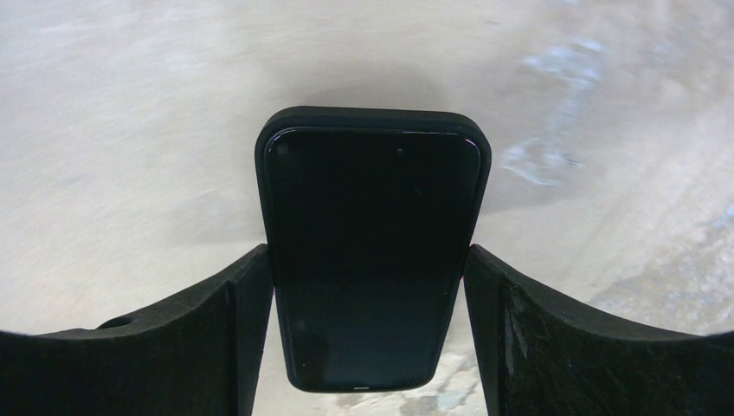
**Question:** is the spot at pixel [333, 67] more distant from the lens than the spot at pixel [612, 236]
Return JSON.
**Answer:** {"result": false}

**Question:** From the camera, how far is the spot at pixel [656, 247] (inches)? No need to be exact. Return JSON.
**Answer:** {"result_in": 7}

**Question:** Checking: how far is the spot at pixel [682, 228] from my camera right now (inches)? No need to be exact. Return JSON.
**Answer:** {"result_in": 7}

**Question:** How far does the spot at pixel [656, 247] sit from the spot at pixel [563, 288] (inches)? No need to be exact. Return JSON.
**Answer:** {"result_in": 2}

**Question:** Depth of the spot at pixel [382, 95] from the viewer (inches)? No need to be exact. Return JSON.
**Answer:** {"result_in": 5}

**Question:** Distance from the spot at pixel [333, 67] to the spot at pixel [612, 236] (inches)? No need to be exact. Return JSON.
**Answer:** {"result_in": 6}

